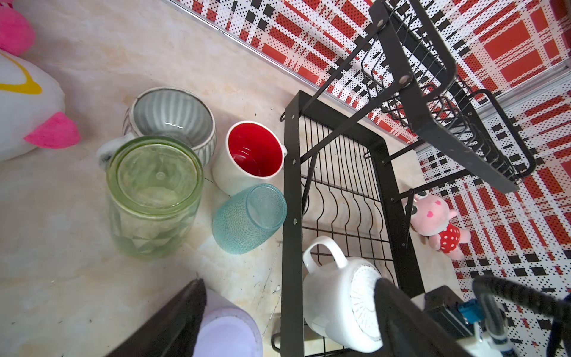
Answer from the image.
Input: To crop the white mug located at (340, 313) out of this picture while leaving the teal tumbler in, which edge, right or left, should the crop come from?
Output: right
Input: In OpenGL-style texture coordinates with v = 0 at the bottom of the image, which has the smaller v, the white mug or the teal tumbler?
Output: the white mug
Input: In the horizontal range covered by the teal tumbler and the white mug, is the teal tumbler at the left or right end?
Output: left
